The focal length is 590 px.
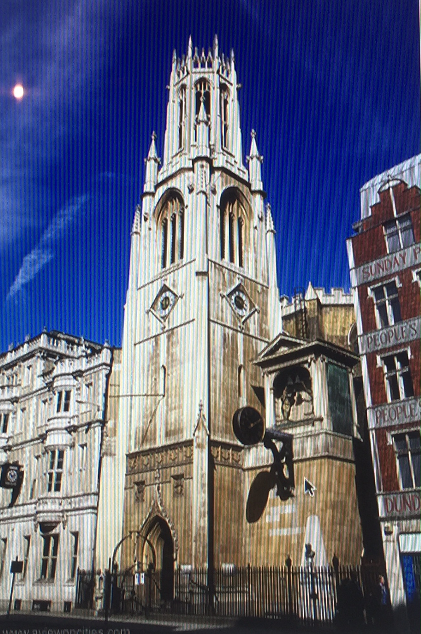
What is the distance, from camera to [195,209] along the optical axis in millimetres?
45125

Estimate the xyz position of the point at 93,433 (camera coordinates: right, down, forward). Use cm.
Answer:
(-859, 856, 4303)

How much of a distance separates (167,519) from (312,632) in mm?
15277

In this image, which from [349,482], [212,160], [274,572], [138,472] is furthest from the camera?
[212,160]

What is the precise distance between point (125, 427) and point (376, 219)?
23.2 m

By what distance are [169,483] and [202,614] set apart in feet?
30.5

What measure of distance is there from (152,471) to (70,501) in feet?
24.7

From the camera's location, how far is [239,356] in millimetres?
42188

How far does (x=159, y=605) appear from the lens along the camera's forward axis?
1299 inches

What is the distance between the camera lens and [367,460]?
36375 mm

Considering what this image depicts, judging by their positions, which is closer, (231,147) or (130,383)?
(130,383)

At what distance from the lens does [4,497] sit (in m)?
49.8

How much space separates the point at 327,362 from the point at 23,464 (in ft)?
91.1

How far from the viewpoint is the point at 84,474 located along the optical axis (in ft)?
139

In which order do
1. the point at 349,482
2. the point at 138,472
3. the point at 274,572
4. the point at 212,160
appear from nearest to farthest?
1. the point at 274,572
2. the point at 349,482
3. the point at 138,472
4. the point at 212,160

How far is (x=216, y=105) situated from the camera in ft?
175

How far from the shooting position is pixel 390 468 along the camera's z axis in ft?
88.0

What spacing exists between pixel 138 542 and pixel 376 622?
58.6ft

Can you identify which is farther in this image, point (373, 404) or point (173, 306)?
point (173, 306)

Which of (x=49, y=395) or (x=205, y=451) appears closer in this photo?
(x=205, y=451)

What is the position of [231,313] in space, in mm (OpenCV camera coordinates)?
(1568, -289, 43250)

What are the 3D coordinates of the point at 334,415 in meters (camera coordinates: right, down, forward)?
(7.47, 5.98, 35.44)

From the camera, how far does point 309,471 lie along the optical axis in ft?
111
